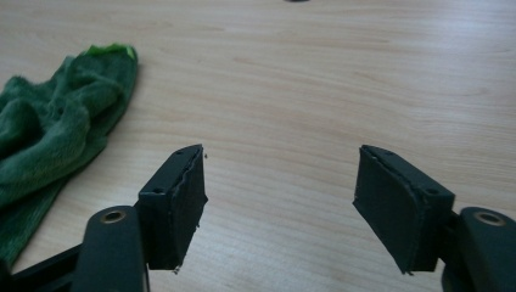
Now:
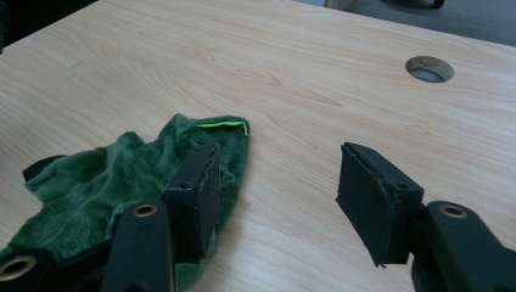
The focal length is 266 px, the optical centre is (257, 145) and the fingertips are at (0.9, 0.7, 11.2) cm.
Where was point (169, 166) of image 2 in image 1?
[61, 96]
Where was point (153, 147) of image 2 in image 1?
[45, 86]
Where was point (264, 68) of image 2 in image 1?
[157, 17]
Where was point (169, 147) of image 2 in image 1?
[61, 84]
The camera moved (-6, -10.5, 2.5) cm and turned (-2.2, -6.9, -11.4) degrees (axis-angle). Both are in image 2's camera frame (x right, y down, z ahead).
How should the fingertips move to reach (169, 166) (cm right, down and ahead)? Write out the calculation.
In image 1: (61, 96)
Lens distortion: small
Corrected for the turn = (61, 96) rotated by (2.2, 6.9, 11.4) degrees = (118, 57)
Disparity in y = 57 - 166 = -109 px
Pixels from centre = 57 - 145 = -88 px
Depth = (focal length * move down - pixels from centre * move ahead) / disparity = (266 * (-10.5) - (-88) * 2.5) / (-109) = (-2793 - (-220)) / (-109) = -2573 / (-109) = 23.6 cm
Right of the camera = (x - centre x) * depth / focal length = (169 - 257) * 23.6 / 266 = -7.8 cm
Down from the camera = (y - centre y) * depth / focal length = (166 - 145) * 23.6 / 266 = 1.9 cm
From the fingertips = (right, down, depth) - fingertips = (-7.8, 1.9, 23.6) - (0.9, 0.7, 11.2) = (-8.7, 1.2, 12.4) cm
Would the fingertips close on that exact spot? no
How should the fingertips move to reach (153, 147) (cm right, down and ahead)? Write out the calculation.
In image 1: (45, 86)
Lens distortion: small
Corrected for the turn = (45, 86) rotated by (2.2, 6.9, 11.4) degrees = (106, 45)
Disparity in y = 45 - 147 = -102 px
Pixels from centre = 45 - 145 = -100 px
Depth = (focal length * move down - pixels from centre * move ahead) / disparity = (266 * (-10.5) - (-100) * 2.5) / (-102) = (-2793 - (-250)) / (-102) = -2543 / (-102) = 24.9 cm
Right of the camera = (x - centre x) * depth / focal length = (153 - 257) * 24.9 / 266 = -9.7 cm
Down from the camera = (y - centre y) * depth / focal length = (147 - 145) * 24.9 / 266 = 0.2 cm
From the fingertips = (right, down, depth) - fingertips = (-9.7, 0.2, 24.9) - (0.9, 0.7, 11.2) = (-10.6, -0.5, 13.7) cm
Would the fingertips close on that exact spot? no
